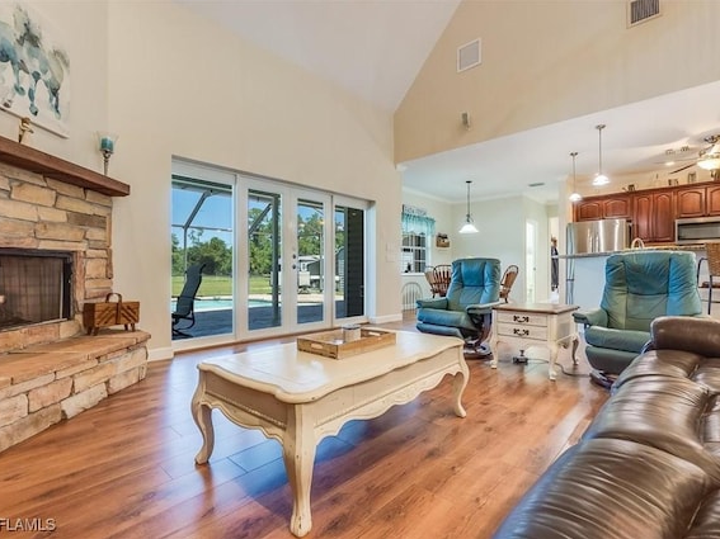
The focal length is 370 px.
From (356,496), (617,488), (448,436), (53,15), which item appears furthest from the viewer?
(53,15)

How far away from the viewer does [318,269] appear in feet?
17.8

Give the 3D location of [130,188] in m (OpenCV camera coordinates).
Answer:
(-2.12, -0.75, 3.52)

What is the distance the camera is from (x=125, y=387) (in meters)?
2.81

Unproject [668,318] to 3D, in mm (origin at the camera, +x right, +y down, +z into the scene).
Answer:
(1581, 253, 1833)

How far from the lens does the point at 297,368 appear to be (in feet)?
5.31

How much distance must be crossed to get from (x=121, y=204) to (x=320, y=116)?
2.86 metres

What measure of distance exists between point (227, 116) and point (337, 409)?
3.92m

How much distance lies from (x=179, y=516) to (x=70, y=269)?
239 centimetres

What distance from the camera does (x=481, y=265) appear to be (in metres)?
4.08

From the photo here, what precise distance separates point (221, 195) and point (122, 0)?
6.42ft

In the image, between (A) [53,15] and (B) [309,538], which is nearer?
(B) [309,538]

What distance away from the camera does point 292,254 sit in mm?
5041

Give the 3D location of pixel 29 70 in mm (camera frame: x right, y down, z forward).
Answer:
(-2290, -1386, 2672)

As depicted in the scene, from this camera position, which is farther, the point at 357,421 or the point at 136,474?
the point at 357,421

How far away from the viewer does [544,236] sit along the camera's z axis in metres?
9.22

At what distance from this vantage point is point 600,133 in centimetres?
473

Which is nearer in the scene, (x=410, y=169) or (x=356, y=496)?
(x=356, y=496)

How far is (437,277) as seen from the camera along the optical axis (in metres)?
6.74

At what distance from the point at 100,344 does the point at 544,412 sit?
2975mm

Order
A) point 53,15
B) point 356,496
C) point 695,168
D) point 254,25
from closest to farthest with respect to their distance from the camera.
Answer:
1. point 356,496
2. point 53,15
3. point 254,25
4. point 695,168

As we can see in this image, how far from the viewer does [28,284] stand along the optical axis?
2646 millimetres

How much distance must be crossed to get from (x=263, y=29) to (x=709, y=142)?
6.11 metres
